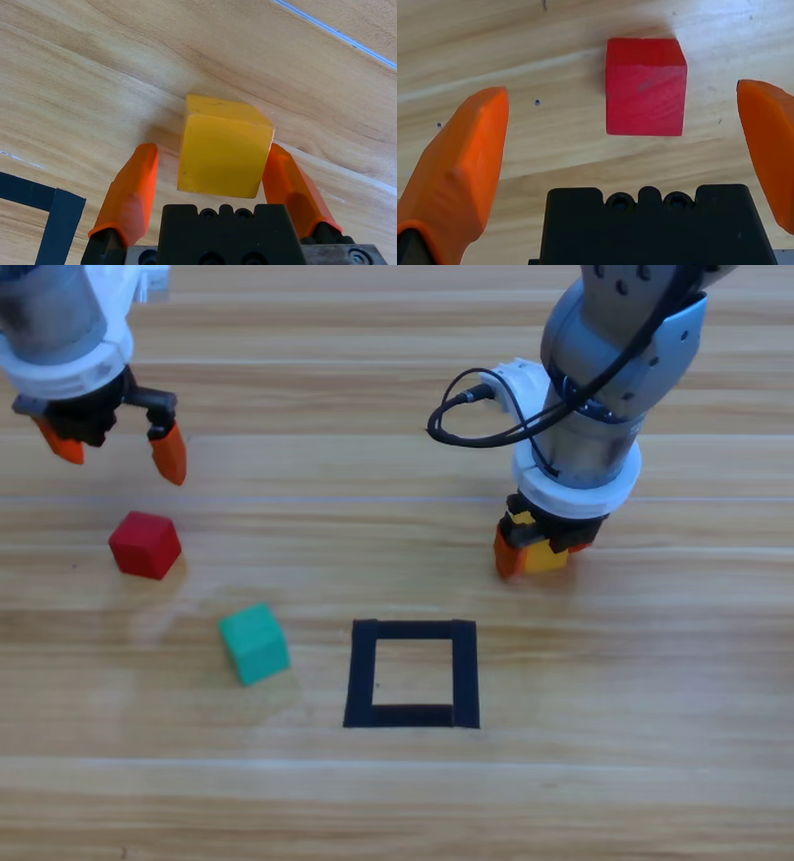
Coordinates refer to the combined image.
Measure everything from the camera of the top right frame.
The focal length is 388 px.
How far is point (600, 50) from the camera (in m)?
0.228
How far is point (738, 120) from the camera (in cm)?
24.2
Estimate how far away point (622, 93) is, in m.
0.193
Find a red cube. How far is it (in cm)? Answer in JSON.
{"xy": [645, 85], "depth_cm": 19.1}
